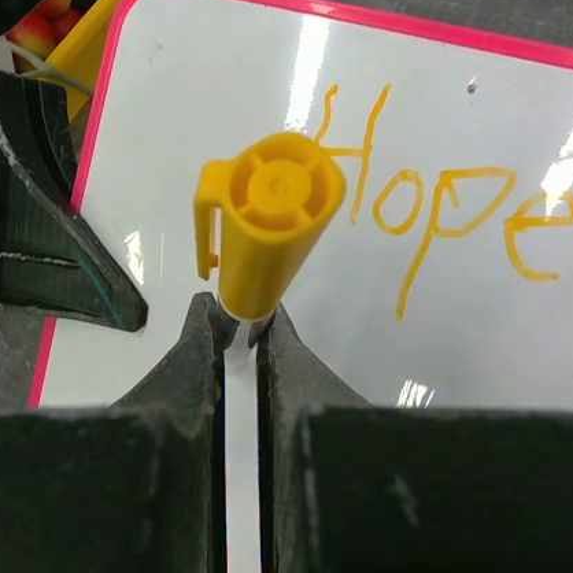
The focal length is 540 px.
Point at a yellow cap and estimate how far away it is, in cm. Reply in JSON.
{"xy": [278, 192], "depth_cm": 6.0}
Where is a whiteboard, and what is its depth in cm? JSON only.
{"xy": [529, 311], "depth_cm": 16.9}
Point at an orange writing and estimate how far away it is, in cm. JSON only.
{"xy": [520, 222], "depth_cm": 16.8}
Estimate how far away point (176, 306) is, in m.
0.22
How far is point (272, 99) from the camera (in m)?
0.20
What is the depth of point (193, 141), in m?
0.21
